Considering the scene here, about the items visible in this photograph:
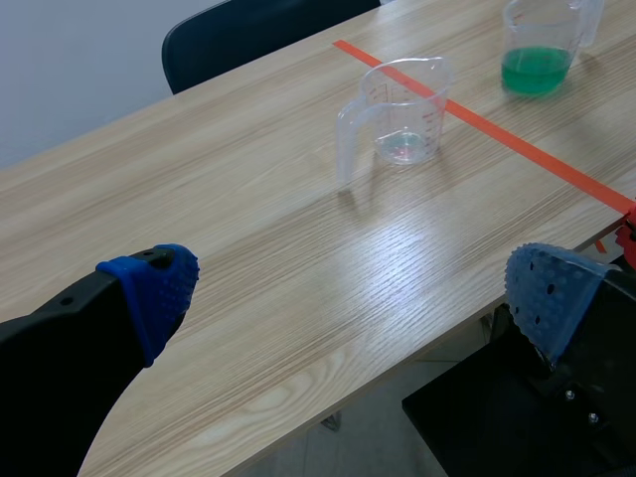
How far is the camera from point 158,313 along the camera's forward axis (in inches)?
3.66

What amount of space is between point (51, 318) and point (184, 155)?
509mm

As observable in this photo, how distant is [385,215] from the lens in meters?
0.398

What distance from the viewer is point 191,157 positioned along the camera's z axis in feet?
1.738

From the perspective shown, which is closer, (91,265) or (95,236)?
(91,265)

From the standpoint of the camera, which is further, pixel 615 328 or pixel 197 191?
pixel 197 191

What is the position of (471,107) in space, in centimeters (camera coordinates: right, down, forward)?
(18.9, -17.5, 48.6)

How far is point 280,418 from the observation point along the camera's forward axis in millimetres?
290

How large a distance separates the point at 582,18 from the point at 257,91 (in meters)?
0.432

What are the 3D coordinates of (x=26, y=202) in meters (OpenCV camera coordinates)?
(-0.408, -0.062, 0.535)

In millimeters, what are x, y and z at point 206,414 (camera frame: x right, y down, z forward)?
(-89, 131, 302)

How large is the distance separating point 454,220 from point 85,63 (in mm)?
841

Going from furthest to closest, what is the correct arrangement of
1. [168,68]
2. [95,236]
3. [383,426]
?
[383,426] > [168,68] > [95,236]

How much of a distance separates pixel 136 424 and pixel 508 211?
37.6cm

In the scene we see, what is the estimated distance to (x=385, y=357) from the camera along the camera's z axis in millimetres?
305

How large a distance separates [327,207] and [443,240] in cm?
12.7

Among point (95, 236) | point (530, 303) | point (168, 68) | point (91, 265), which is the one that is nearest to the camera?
point (530, 303)

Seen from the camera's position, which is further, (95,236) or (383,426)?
(383,426)

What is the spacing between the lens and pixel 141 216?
0.469 m

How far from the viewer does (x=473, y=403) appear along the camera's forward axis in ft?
1.588

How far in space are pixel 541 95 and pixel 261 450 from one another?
1.628 ft

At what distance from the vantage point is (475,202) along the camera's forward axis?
387 millimetres

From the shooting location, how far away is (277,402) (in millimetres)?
298
